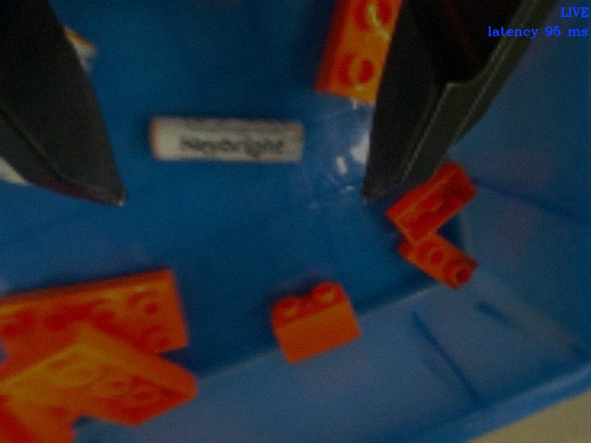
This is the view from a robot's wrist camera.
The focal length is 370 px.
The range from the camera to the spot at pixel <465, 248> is 168 mm.
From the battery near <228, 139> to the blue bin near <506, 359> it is 127 mm.
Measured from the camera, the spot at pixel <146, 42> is 117 mm away.
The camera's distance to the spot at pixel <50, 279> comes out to 140 mm.
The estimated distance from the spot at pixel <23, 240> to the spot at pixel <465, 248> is 183 mm.
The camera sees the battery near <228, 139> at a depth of 127 mm.
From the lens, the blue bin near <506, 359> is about 131 mm away.
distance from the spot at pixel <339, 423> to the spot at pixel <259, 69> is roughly 130 mm
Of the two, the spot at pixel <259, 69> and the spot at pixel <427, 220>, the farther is the spot at pixel <427, 220>.
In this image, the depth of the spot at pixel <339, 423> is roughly 132 mm.
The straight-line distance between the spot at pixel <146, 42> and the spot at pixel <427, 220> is 123 mm.
